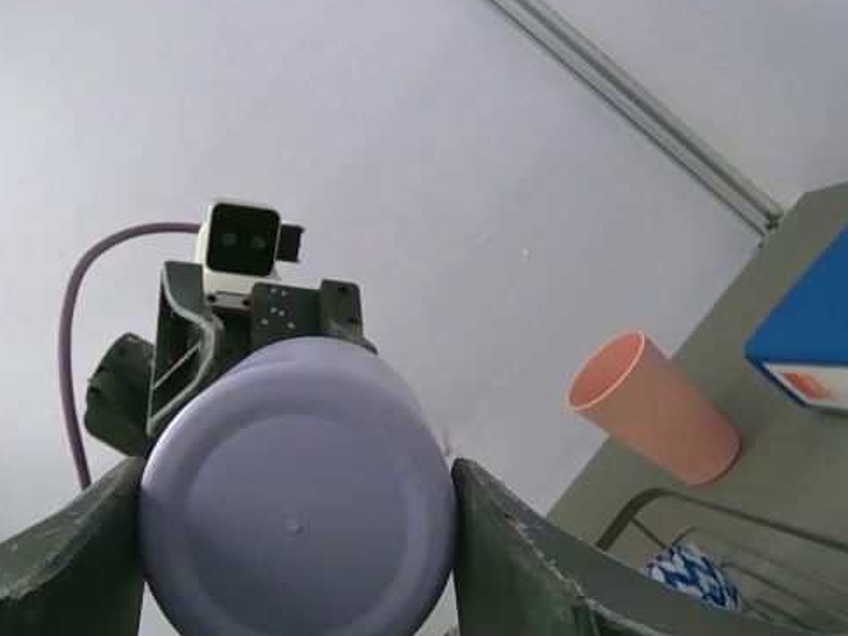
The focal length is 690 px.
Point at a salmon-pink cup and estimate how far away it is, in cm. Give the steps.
Location: (655, 408)
Edges: (593, 356), (715, 478)
Apparent size = sqrt((715 - 593)^2 + (478 - 356)^2) = 173 px
Physical size ≈ 14.3 cm
Depth = focal length * physical size / apparent size = 690 * 14.3 / 173 = 57.0 cm
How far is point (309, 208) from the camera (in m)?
0.834
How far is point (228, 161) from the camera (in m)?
0.827
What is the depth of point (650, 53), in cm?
75.7
